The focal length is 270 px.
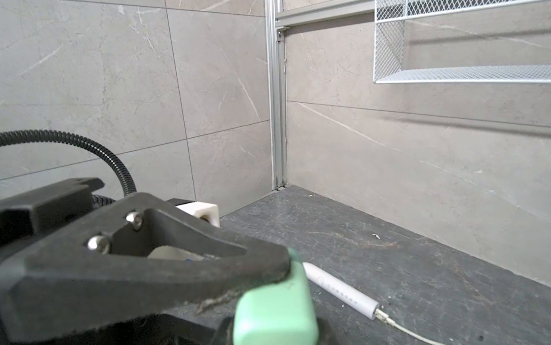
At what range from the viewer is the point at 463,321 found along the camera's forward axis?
1.189 feet

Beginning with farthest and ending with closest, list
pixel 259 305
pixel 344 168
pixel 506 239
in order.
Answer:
pixel 344 168 > pixel 506 239 > pixel 259 305

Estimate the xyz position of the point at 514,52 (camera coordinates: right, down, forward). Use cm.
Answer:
(35.1, -16.4, 39.2)

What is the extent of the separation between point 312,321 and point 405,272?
442mm

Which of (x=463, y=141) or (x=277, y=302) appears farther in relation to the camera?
(x=463, y=141)

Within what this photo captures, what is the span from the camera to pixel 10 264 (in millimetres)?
71

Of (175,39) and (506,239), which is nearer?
(506,239)

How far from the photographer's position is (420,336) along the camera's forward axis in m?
0.34

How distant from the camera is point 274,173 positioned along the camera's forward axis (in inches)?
33.07

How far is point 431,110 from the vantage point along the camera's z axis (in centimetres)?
49.6

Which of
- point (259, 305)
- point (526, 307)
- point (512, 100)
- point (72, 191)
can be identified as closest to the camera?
point (259, 305)

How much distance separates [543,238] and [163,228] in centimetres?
55.9

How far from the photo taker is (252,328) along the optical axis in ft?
0.25

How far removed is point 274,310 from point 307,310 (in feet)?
0.03

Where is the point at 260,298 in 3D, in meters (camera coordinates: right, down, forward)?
(-0.005, 0.039, 0.086)

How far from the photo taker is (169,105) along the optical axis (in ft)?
1.92

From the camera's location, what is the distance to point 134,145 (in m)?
0.55

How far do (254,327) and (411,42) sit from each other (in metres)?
0.55

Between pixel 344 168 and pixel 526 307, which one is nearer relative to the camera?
pixel 526 307

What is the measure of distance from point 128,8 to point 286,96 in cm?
41.7

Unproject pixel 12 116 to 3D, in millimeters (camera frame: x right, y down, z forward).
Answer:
(-420, -83, 428)

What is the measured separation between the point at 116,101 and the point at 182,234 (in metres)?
0.51

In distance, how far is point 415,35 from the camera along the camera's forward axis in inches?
19.03
